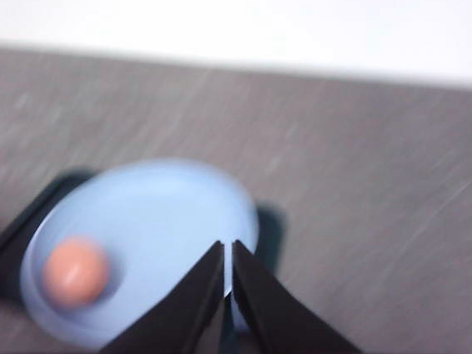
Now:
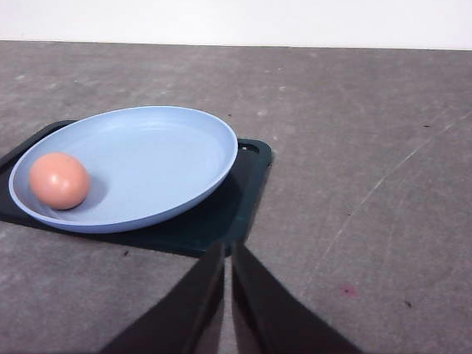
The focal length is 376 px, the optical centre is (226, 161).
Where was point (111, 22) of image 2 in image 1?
[113, 34]
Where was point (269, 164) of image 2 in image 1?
[285, 233]
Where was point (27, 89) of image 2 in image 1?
[30, 118]
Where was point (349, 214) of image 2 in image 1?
[367, 305]
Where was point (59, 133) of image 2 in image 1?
[73, 199]
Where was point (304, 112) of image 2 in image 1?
[317, 163]
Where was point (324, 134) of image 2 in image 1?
[338, 194]
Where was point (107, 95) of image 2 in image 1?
[115, 131]
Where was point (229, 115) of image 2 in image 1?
[242, 164]
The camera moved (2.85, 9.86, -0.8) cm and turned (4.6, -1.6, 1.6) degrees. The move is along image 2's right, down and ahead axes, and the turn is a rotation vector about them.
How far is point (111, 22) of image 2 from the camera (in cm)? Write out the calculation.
Match in image 1: (113, 34)
Lens distortion: small
With the camera's turn undone = (113, 34) rotated by (-4.6, 1.6, -1.6) degrees = (124, 71)
Shift in y = 71 − 22 = 49 px
Pixels from centre = 71 − 161 = -90 px
Depth = (focal length × move down − pixels from centre × move ahead) / shift = (376 × 9.86 − (-90) × (-0.8)) / 49 = (3707.36 − 72) / 49 = 3635.36 / 49 = 74.2 cm
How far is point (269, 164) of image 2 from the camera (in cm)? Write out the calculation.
Match in image 1: (285, 233)
Lens distortion: small
With the camera's turn undone = (285, 233) rotated by (-4.6, 1.6, -1.6) degrees = (299, 263)
Shift in y = 263 − 164 = 99 px
Pixels from centre = 263 − 161 = 102 px
Depth = (focal length × move down − pixels from centre × move ahead) / shift = (376 × 9.86 − 102 × (-0.8)) / 99 = (3707.36 − (-81.6)) / 99 = 3788.96 / 99 = 38.3 cm
